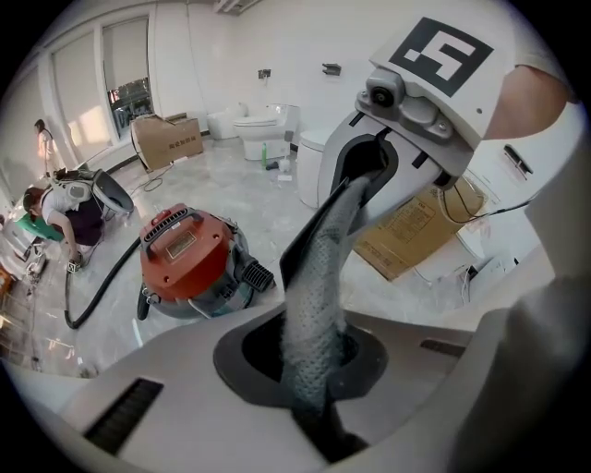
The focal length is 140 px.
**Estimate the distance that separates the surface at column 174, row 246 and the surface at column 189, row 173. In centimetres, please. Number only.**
145.6

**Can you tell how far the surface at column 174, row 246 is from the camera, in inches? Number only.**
9.0

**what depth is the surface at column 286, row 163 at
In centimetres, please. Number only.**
132.9

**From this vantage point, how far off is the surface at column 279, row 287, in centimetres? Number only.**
64.6

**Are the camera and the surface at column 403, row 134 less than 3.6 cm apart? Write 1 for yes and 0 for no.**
0

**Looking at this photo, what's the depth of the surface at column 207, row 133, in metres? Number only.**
2.175

